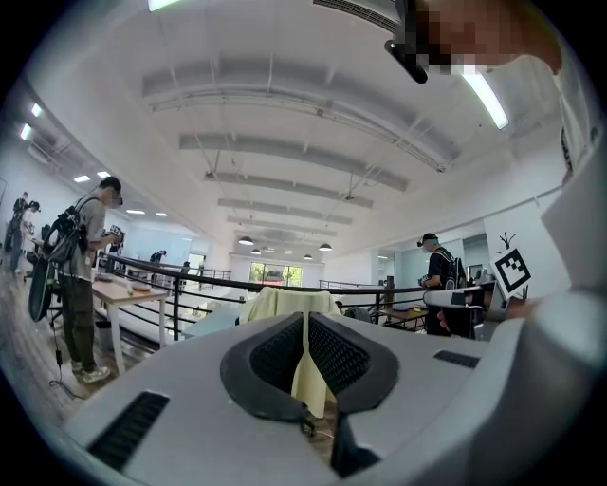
what is distance of the spot at pixel (x=237, y=232) to the camera
I need it in feet. Leave out the unit. 22
Which one's nearer, the garment near (x=285, y=305) or the spot at pixel (x=224, y=143)? garment near (x=285, y=305)
Straight-line distance, the garment near (x=285, y=305) to the spot at pixel (x=229, y=158) in feet? Leave out the unit. 13
Please report the distance between the lens and the spot at pixel (x=377, y=161). I need it in feet. Leave out the unit. 9
